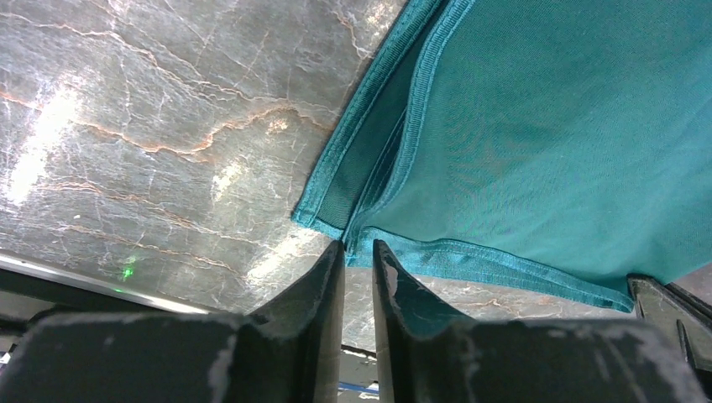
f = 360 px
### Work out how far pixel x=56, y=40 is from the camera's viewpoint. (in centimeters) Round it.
Roughly 11 centimetres

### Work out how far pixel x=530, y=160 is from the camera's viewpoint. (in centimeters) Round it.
Roughly 17 centimetres

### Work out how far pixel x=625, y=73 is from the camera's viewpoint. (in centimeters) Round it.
Roughly 14 centimetres

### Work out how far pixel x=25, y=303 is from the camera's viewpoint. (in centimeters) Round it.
Roughly 18 centimetres

